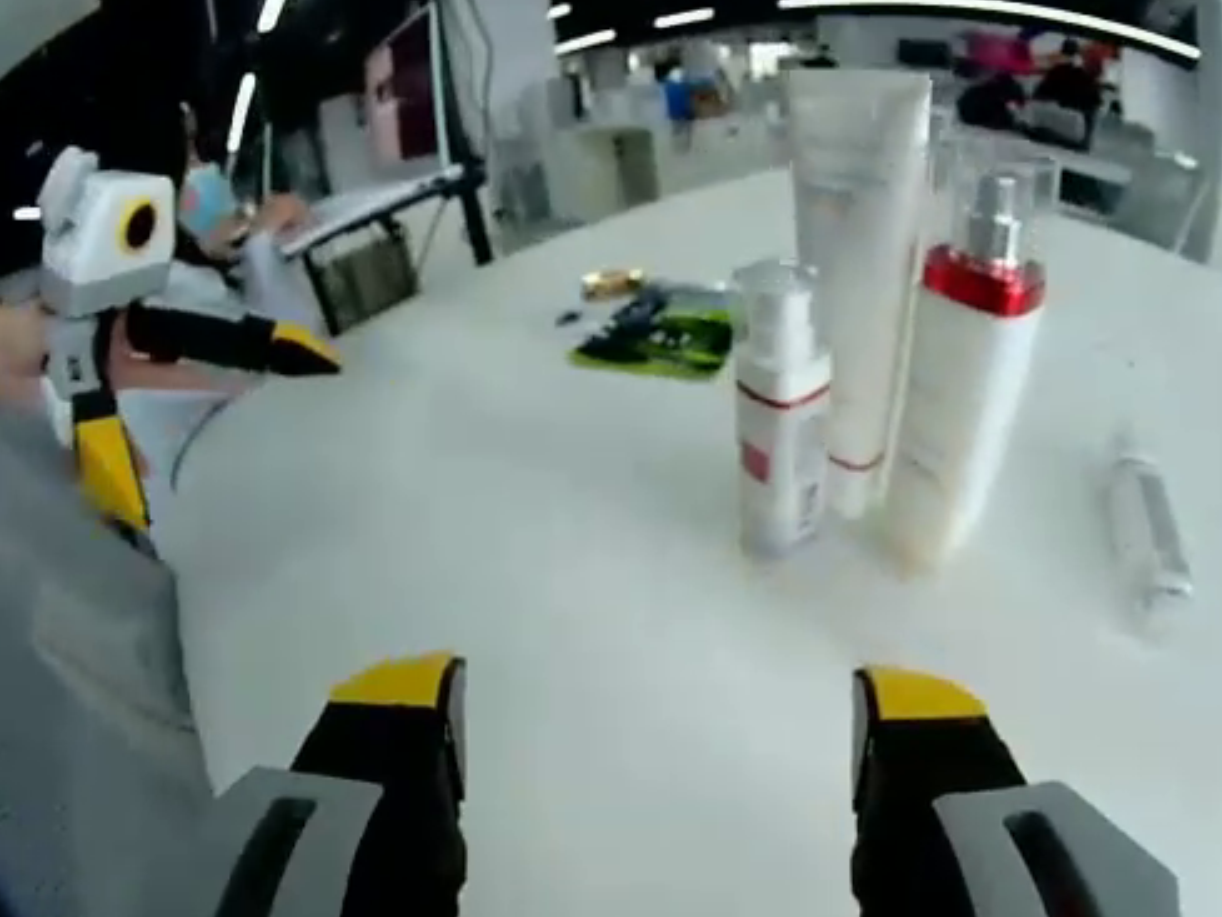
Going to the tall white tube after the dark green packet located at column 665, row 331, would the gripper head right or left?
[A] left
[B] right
B
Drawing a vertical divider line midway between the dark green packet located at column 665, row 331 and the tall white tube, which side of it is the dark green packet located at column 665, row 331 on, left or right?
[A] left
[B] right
A
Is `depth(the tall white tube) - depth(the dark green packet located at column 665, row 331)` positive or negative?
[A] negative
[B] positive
A
